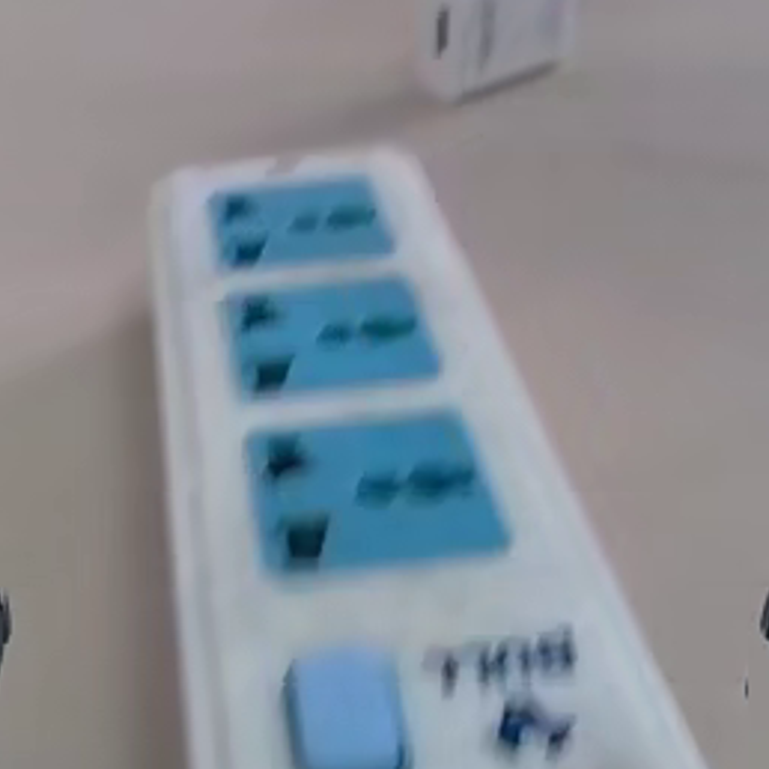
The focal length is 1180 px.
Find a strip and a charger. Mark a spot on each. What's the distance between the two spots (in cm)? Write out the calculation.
Strip: at (368, 526), depth ≈ 15.7 cm
Charger: at (502, 10), depth ≈ 29.6 cm
Gap across the image ≈ 14.0 cm
Depth gap = 29.6 − 15.7 = 13.9 cm
Total distance = √(gap across the image² + depth gap²) = √(14.0² + 13.9²) = 19.7 cm
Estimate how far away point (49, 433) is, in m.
0.227
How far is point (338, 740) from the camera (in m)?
0.127
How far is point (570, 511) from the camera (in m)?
0.157
